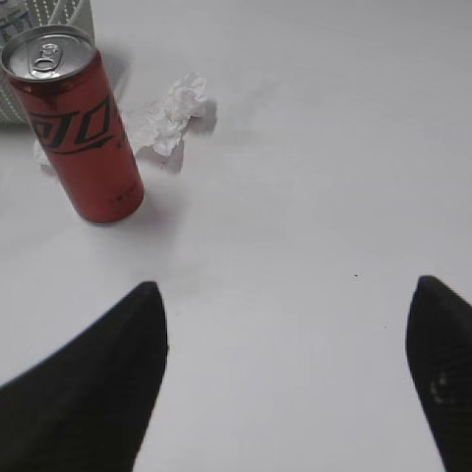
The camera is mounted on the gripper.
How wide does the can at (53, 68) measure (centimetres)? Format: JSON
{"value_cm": 5.3}
